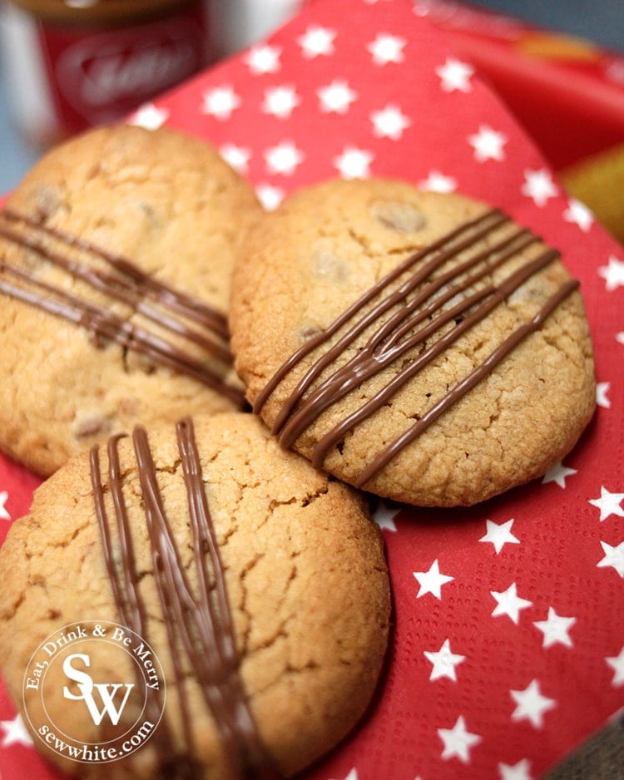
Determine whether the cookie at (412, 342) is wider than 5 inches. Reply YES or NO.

NO

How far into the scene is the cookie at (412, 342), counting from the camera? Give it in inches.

8.7

